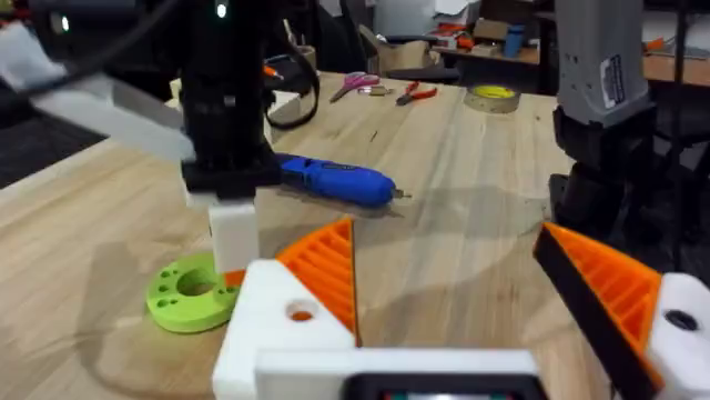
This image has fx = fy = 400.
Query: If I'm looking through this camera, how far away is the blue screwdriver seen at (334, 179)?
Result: 50.0cm.
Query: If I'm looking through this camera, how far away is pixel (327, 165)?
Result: 51.7cm.
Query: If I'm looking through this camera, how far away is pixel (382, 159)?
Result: 62.5cm.
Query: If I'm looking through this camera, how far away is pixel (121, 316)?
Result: 36.2cm.
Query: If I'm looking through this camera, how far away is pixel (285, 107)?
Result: 68.6cm.
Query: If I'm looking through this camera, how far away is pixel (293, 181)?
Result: 53.3cm.
